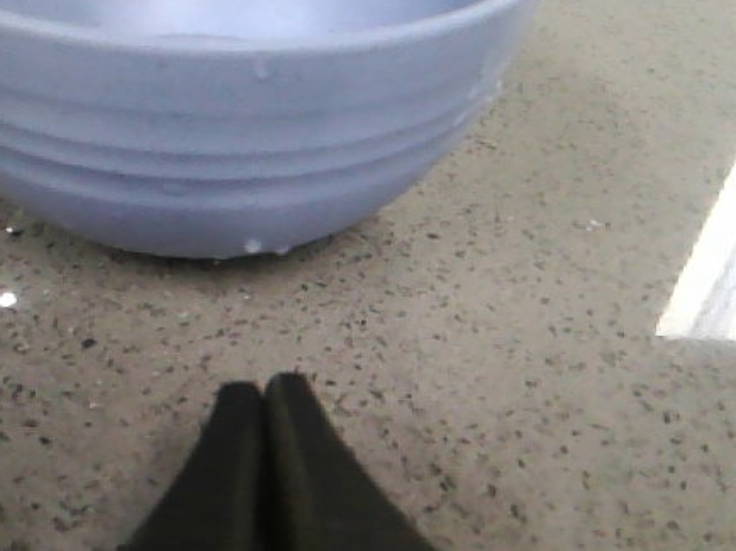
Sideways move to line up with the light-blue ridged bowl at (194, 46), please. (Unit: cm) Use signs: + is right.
-1.1
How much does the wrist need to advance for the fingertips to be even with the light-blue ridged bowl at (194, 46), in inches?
0.8
